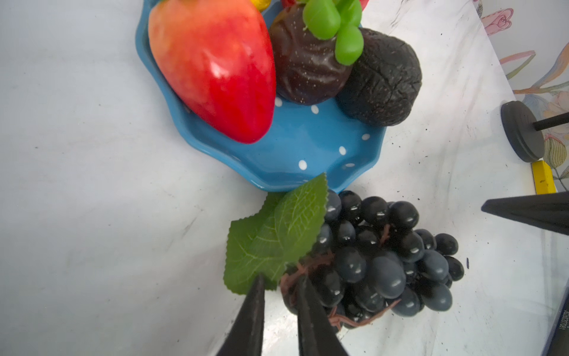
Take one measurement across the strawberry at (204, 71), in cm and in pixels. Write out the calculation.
Physical size ≈ 5.4 cm
Opposite edges: (161, 71), (274, 71)
Size in pixels = 274 - 161 = 113 px
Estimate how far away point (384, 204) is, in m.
0.133
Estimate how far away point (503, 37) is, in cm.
47.5
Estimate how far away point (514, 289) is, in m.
0.254
